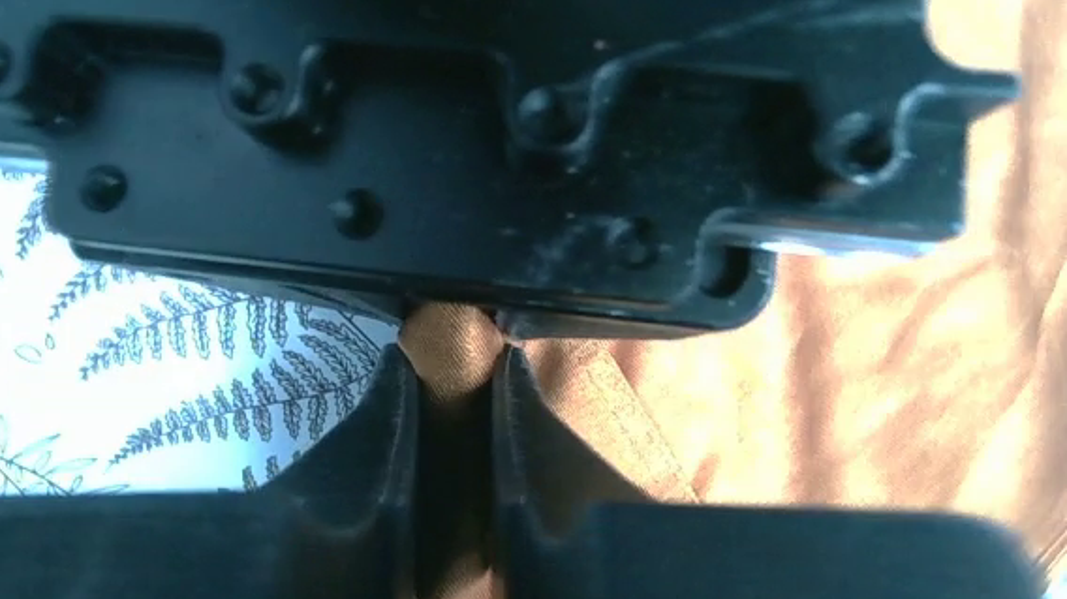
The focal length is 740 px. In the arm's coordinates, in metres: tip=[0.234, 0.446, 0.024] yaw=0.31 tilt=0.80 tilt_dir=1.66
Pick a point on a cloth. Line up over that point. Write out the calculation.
Cloth: pixel (902, 383)
Spot straight below the gripper: (459, 366)
Offset right in the picture: about 0.115 m
Offset up in the picture: about -0.013 m
Picture right, in the arm's axes = (cos(yaw), sin(yaw)) = (cos(0.31), sin(0.31)) = (0.952, 0.305)
Picture up, in the arm's axes = (-sin(yaw), cos(yaw)) = (-0.305, 0.952)
Move = offset right * picture right + offset up * picture up = 0.115 * (0.952, 0.305) + (-0.013) * (-0.305, 0.952) = (0.113, 0.023) m
Target = tip + move = (0.234, 0.446) + (0.113, 0.023) = (0.347, 0.469) m
Length of the move = sqrt(0.113^2 + 0.023^2) = 0.115 m
Already lined up (within 0.02 m)? 0.115 >= 0.02, so no
